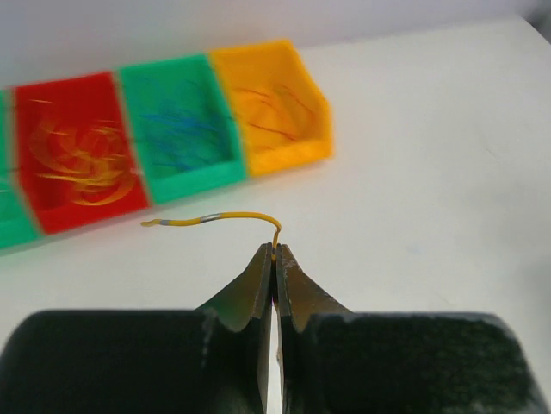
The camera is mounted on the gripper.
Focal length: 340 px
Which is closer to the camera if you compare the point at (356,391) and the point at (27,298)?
the point at (356,391)
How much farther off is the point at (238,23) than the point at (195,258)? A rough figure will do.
11cm
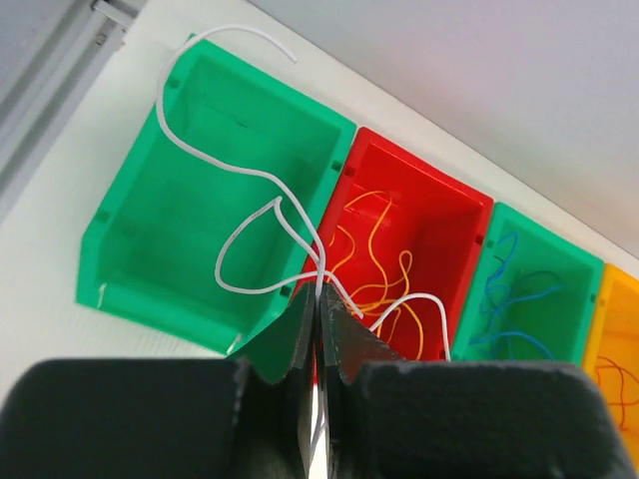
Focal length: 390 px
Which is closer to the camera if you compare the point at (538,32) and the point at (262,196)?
the point at (538,32)
